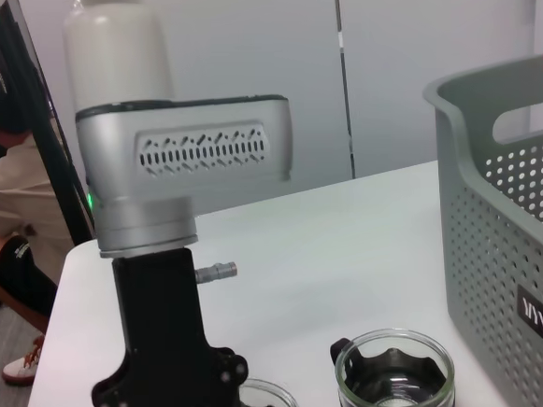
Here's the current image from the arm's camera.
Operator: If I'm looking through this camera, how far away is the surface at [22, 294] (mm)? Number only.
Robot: 1384
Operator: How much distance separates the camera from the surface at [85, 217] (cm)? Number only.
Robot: 107.7
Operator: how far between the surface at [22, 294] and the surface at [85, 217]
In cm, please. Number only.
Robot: 43.9
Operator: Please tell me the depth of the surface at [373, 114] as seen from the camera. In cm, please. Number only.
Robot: 80.0
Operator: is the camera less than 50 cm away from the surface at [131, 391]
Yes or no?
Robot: yes
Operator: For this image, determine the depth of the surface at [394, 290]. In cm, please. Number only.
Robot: 51.1
